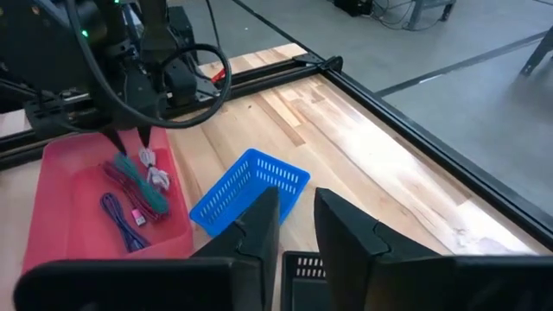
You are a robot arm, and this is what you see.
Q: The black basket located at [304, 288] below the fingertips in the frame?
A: Yes.
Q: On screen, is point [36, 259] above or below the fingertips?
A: Point [36, 259] appears below the fingertips in the 2D image.
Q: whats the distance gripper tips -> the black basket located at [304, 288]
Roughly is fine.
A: Around 12 inches to the black basket located at [304, 288].
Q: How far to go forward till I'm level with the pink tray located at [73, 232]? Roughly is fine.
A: About 10 inches, forward only.
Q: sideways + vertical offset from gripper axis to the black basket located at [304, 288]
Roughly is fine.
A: To line the gripper up with the black basket located at [304, 288] in its own frame, it should move 1 inch right and 9 inches down.
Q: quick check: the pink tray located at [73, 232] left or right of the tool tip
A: Going by the photo, left.
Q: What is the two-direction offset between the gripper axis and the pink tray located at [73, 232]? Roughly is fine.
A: The in-plane displacement from the gripper axis to the pink tray located at [73, 232] amounts to 12 inches left and 8 inches down.
